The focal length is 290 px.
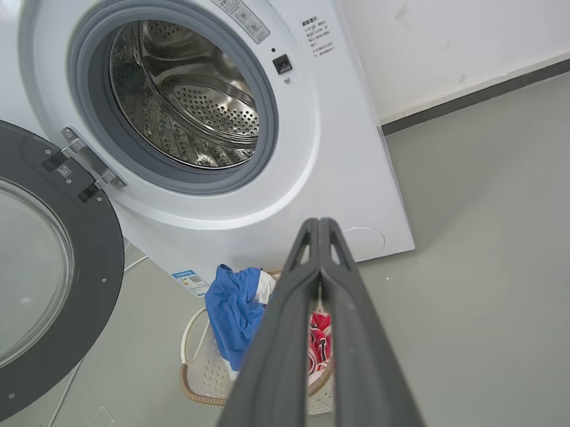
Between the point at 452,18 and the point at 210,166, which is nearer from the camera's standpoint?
the point at 210,166

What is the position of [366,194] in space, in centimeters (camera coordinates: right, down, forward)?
(15.3, -3.7, 54.2)

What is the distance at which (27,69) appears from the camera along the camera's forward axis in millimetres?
485

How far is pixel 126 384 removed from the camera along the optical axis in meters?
0.812

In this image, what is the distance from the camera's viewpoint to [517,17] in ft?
2.546

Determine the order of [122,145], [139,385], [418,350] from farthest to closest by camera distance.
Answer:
[139,385] → [122,145] → [418,350]

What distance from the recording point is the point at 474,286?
54.1 cm

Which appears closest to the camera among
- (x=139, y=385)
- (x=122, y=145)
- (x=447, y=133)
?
(x=122, y=145)

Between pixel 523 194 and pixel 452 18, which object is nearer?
pixel 523 194

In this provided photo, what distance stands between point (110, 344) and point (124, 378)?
0.191 m

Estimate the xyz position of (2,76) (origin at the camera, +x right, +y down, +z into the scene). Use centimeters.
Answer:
(-45.2, -22.0, 48.7)

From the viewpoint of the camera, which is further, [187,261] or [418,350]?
[187,261]

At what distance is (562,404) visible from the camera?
0.363m

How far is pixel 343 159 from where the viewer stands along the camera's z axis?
0.497 meters

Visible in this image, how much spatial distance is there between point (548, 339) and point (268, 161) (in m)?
0.563

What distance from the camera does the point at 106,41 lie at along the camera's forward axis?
46.6 cm

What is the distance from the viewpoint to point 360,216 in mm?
580

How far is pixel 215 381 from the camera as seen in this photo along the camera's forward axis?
1.934 ft

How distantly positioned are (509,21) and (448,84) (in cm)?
23.4

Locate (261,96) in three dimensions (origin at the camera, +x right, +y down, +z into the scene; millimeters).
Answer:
(-37, -184, 463)

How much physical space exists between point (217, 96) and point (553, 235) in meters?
0.897

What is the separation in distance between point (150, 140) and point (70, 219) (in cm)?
22.0

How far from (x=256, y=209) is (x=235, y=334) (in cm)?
25.4
